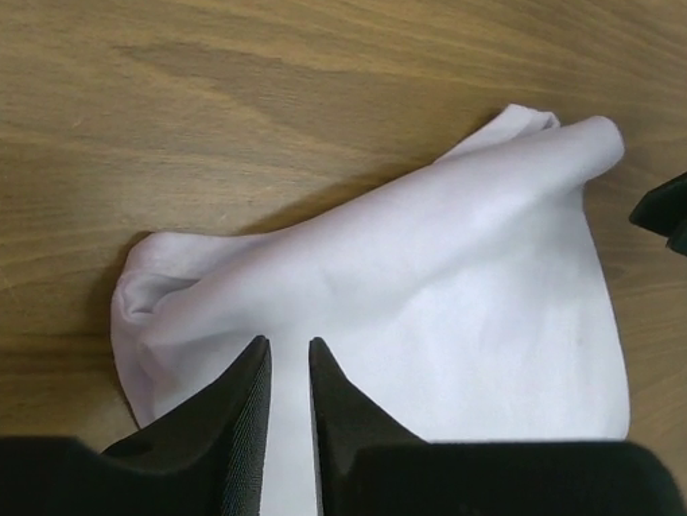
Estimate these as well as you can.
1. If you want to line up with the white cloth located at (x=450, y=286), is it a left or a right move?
Right.
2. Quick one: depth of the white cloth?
21.7 centimeters.
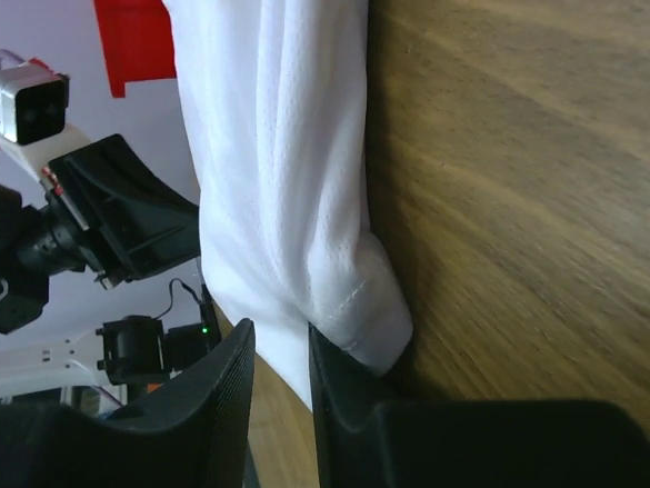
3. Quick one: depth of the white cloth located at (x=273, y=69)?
9.3 centimeters.
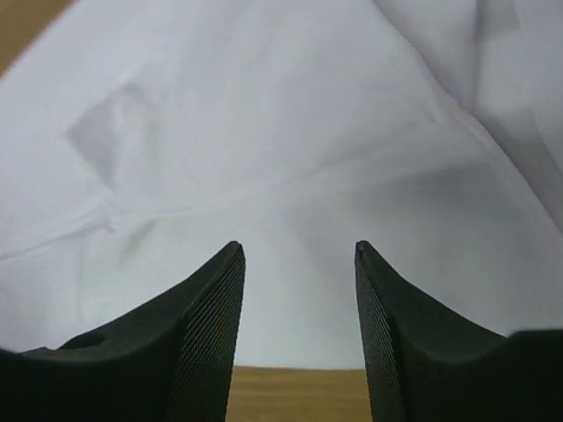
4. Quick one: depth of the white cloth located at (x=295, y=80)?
19.3 centimeters.
